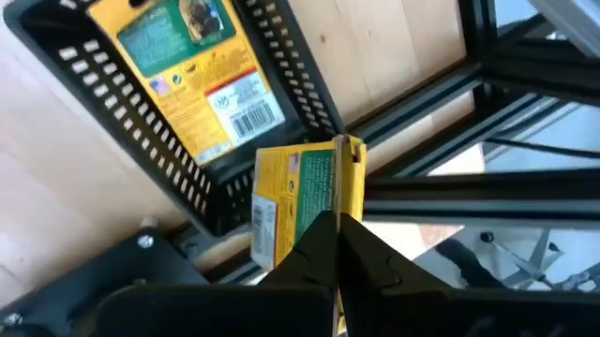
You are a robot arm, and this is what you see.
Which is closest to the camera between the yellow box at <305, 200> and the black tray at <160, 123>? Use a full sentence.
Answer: Measured from the camera, the closer of the yellow box at <305, 200> and the black tray at <160, 123> is the yellow box.
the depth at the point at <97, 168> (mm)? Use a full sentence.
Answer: The camera is separated from the point at <97, 168> by 215 mm.
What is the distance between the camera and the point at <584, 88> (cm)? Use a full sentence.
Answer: The distance between the lens and the point at <584, 88> is 20.3 cm.
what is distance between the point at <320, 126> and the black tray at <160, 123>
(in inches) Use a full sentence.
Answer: The black tray at <160, 123> lies at a distance from the point at <320, 126> of about 4.4 in.
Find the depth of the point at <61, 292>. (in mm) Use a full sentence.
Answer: Seen from the camera, the point at <61, 292> lies at a depth of 221 mm.
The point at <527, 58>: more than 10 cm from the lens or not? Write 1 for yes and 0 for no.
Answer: 1
